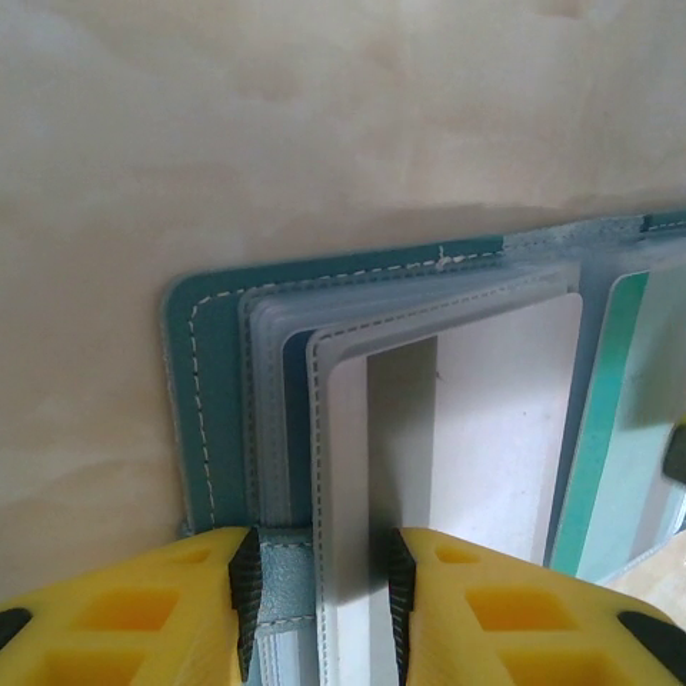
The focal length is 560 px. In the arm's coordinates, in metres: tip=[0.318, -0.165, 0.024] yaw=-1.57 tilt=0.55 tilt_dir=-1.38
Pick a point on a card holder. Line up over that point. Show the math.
Card holder: pixel (189, 372)
Going straight down, the gripper lands at: (324, 552)
Offset right in the image ≈ -0.018 m
Offset up in the image ≈ 0.033 m
Image right, in the arm's axes = (cos(yaw), sin(yaw)) = (cos(-1.57), sin(-1.57)) = (0.001, -1.000)
Image up, in the arm's axes = (-sin(yaw), cos(yaw)) = (1.000, 0.001)
Move = offset right * image right + offset up * image up = -0.018 * (0.001, -1.000) + 0.033 * (1.000, 0.001) = (0.033, 0.018) m
Target = tip + move = (0.318, -0.165) + (0.033, 0.018) = (0.351, -0.147) m
Length of the move = sqrt(0.033^2 + 0.018^2) = 0.038 m
Lined up already (within 0.02 m)? 0.038 >= 0.02, so no
